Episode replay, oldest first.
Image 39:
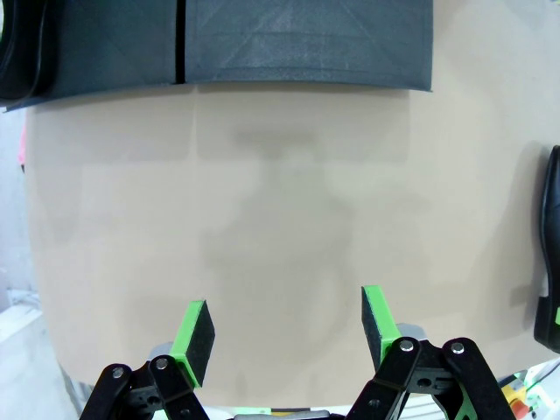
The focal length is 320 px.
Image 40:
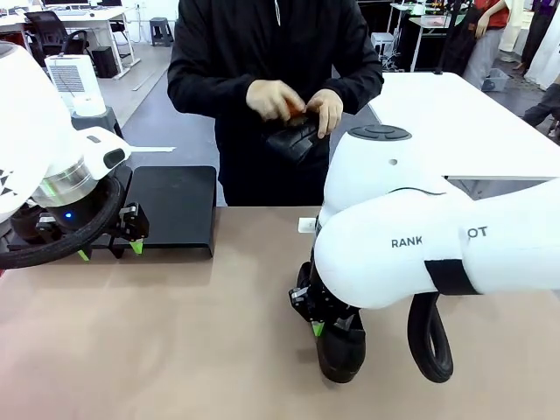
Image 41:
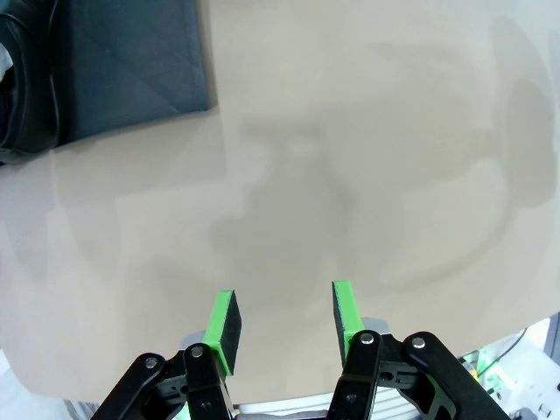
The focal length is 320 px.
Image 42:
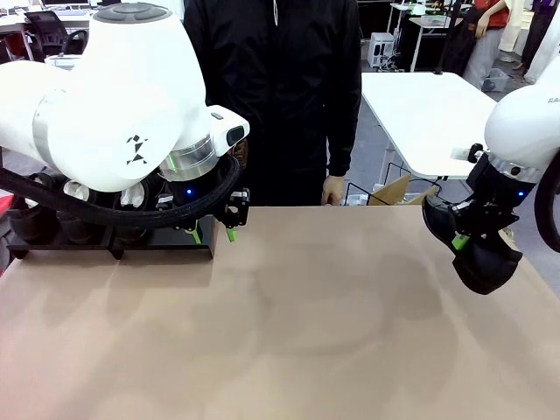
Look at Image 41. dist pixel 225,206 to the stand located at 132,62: 17.9 centimetres.
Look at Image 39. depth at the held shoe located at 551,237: 29.1 centimetres.
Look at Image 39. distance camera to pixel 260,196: 32.0 centimetres.
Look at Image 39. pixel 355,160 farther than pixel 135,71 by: 7.7 centimetres.
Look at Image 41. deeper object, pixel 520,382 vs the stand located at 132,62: Pixel 520,382.
